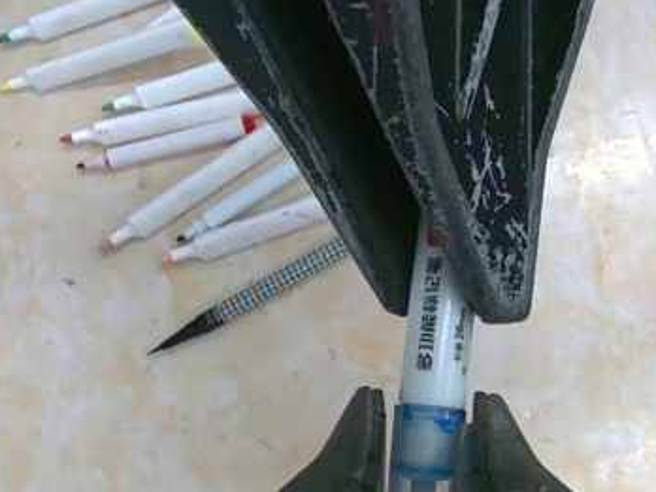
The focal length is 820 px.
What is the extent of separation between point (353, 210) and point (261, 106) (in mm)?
20

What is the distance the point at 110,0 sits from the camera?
430 millimetres

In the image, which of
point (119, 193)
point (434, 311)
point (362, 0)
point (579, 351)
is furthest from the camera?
point (119, 193)

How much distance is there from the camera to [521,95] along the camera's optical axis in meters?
0.122

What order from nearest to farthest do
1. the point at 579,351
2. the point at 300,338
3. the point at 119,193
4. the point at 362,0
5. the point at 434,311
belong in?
the point at 362,0 → the point at 434,311 → the point at 579,351 → the point at 300,338 → the point at 119,193

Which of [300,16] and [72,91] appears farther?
[72,91]

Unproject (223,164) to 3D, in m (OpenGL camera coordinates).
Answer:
(-0.047, 0.037, -0.393)

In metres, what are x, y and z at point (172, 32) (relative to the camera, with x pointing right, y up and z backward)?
(-0.074, 0.103, -0.421)

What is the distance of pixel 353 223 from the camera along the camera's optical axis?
0.418 ft

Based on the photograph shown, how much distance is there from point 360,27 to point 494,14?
2.2cm

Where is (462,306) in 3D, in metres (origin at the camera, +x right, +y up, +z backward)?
(0.022, -0.010, -0.129)

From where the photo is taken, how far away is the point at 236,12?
114 mm

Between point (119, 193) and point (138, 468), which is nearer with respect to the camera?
point (138, 468)

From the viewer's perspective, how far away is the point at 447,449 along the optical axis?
125mm

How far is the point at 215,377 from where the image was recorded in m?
0.376

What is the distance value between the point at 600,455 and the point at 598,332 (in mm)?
54

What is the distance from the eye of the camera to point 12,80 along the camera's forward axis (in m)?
0.430

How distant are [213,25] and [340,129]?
0.073 ft

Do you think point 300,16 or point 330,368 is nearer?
point 300,16

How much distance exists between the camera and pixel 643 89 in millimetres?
378

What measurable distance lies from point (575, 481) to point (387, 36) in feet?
0.934

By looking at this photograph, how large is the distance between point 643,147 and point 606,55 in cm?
5.0

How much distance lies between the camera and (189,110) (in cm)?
40.3
